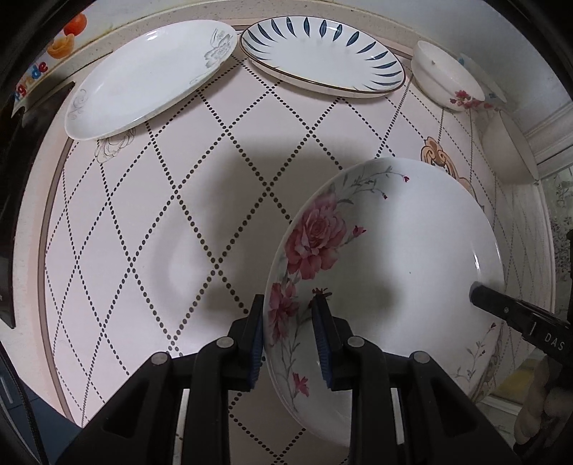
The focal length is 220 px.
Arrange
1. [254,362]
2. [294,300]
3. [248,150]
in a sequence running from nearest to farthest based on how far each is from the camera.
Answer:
1. [254,362]
2. [294,300]
3. [248,150]

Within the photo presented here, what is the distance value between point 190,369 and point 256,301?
4.9 cm

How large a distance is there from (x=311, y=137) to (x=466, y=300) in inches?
7.89

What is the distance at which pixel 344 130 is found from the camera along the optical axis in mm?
177

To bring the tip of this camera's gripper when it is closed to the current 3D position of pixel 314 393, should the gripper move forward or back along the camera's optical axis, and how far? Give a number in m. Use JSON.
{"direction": "back", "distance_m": 0.020}

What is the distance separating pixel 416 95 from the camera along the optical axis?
8.02 inches

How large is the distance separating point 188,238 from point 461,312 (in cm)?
23.4

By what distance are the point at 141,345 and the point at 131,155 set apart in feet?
0.54

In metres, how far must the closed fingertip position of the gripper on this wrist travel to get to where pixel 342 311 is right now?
0.04

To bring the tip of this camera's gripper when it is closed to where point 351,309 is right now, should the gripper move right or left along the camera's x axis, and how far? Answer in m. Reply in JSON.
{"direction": "right", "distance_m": 0.043}

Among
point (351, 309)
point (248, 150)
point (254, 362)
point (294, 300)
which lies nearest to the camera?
point (254, 362)

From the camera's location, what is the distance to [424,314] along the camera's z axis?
14.8 cm

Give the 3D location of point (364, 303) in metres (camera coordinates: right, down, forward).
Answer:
(0.053, 0.042, 0.144)

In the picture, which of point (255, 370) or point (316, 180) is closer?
point (255, 370)

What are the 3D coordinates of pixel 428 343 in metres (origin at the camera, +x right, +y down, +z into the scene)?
(0.117, 0.084, 0.143)

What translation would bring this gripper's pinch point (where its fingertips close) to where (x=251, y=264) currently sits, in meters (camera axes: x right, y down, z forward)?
(-0.026, -0.021, 0.019)

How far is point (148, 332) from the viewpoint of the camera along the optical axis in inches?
5.17

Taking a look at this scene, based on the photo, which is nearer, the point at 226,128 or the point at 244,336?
the point at 244,336

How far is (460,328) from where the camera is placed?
14.0 cm

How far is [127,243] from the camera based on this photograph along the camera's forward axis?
0.14 meters

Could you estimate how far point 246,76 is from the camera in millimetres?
179

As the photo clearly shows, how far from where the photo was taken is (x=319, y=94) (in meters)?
0.18

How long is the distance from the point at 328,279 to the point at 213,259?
7.9 cm

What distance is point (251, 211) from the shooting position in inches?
6.12

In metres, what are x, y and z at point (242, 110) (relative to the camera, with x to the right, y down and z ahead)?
(-0.042, -0.121, 0.170)

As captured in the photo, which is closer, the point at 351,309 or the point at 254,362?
the point at 254,362

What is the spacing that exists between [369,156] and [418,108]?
0.420ft
